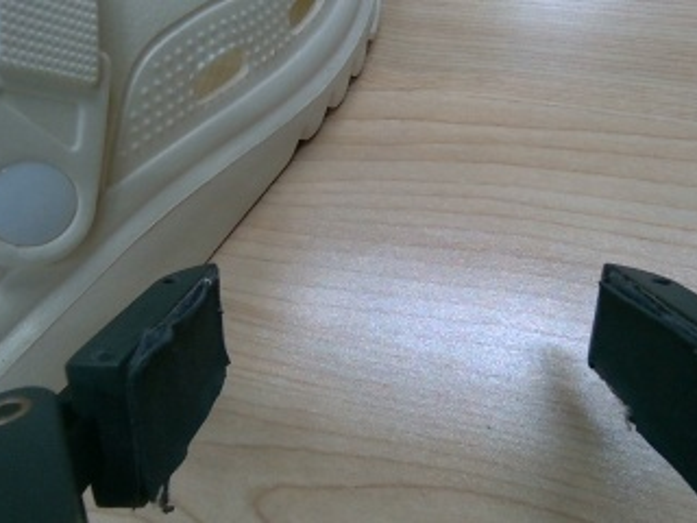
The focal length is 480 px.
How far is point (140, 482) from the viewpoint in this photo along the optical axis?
6.5 centimetres

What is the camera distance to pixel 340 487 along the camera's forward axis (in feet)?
0.365

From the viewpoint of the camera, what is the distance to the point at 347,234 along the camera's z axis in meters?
0.141

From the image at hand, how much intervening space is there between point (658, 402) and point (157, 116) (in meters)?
0.112

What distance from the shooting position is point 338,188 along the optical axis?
148 millimetres

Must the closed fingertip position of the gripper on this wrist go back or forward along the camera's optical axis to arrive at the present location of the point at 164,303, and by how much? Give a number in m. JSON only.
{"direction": "back", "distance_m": 0.034}

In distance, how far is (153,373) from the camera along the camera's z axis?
67 millimetres

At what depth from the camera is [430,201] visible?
0.462ft

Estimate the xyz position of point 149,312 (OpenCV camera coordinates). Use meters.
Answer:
(-0.031, 0.008, 0.075)

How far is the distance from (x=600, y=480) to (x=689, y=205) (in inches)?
3.10

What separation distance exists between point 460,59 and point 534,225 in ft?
0.229

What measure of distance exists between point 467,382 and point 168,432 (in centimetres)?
7.3

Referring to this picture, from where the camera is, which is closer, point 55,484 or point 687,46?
point 55,484

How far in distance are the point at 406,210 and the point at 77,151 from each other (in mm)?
85

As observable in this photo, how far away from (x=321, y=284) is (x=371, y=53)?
0.092m

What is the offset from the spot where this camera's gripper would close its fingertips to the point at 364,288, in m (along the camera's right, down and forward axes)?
(-0.008, 0.001, 0.020)

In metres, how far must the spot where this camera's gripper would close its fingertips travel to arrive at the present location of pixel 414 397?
0.028

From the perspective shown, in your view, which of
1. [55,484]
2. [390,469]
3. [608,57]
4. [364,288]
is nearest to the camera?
[55,484]

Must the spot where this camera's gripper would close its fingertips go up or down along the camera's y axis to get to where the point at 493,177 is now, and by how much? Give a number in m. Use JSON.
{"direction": "up", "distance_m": 0.032}

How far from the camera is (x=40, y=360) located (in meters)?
0.103

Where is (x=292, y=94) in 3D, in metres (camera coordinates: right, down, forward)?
(-0.016, -0.049, 0.138)

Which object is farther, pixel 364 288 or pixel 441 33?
pixel 441 33

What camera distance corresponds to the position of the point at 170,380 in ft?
0.235

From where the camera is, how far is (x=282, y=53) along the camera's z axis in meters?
0.132

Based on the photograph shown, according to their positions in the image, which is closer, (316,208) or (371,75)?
(316,208)

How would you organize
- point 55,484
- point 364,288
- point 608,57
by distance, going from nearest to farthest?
point 55,484
point 364,288
point 608,57

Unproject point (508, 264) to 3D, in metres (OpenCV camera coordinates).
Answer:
(0.044, 0.001, 0.128)
